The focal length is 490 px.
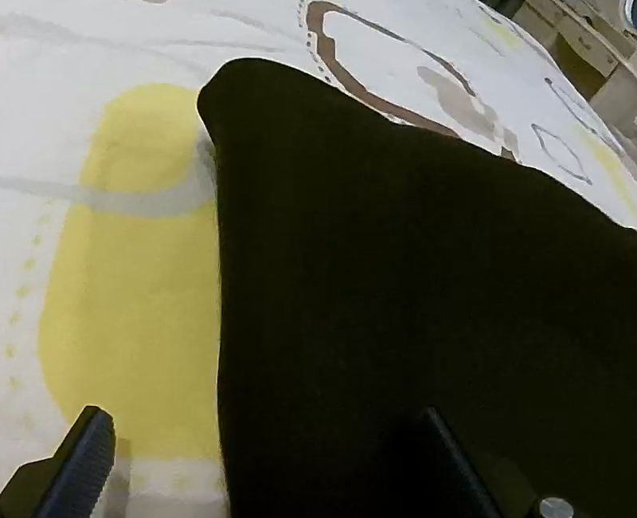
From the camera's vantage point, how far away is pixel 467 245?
0.19 meters

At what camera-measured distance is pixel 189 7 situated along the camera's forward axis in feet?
1.11

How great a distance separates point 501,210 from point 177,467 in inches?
6.37

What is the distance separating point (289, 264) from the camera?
0.526 ft

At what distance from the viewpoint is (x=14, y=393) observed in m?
0.12

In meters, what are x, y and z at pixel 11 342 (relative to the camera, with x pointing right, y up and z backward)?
(-0.096, -0.026, -0.130)

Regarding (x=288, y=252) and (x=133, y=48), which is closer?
(x=288, y=252)

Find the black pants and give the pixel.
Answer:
(422, 310)

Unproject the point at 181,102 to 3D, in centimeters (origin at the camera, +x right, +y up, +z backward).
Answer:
(-7.4, 8.7, -25.2)

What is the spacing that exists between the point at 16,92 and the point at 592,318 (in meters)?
0.30

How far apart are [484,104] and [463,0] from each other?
895mm

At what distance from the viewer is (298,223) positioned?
6.64 inches

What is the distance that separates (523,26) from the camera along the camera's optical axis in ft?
9.03

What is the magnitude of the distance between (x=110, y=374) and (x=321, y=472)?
0.240 ft

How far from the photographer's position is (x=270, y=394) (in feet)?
0.46

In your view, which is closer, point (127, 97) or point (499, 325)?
point (499, 325)

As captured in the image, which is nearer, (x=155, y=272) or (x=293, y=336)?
(x=293, y=336)

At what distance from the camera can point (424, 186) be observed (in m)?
0.19
